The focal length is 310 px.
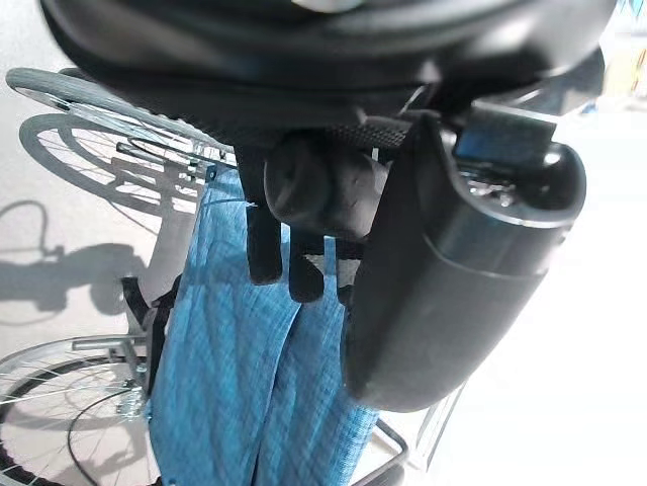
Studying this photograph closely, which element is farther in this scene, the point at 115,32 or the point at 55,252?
the point at 55,252

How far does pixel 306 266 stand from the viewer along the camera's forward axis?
14.3 centimetres

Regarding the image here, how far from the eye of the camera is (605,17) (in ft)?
0.130

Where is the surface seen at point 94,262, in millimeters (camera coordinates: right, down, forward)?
(-527, 17, 663)

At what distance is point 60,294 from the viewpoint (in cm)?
64.9

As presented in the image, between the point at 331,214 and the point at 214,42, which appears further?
the point at 331,214

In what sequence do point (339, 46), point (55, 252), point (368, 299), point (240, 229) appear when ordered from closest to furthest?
point (339, 46) → point (368, 299) → point (240, 229) → point (55, 252)

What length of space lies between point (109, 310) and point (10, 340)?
0.191 m

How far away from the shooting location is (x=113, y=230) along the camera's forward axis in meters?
0.659

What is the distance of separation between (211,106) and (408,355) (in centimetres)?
6.3

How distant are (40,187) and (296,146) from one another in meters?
0.765

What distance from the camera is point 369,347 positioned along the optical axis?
0.220 feet

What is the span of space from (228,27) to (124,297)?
755 millimetres

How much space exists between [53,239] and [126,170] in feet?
0.676

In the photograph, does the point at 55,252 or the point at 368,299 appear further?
the point at 55,252

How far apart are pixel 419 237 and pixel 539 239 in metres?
0.016

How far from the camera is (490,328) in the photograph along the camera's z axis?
0.055 m

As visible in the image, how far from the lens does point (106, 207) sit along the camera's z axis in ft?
2.095

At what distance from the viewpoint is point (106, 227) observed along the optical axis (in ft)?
2.141

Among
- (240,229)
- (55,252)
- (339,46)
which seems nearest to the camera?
(339,46)

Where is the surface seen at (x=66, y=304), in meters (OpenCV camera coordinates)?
(-0.588, 0.107, 0.660)

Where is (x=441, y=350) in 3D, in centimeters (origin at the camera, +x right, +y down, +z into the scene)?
(2.0, 1.9, 6.0)

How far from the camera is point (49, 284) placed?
0.635 metres
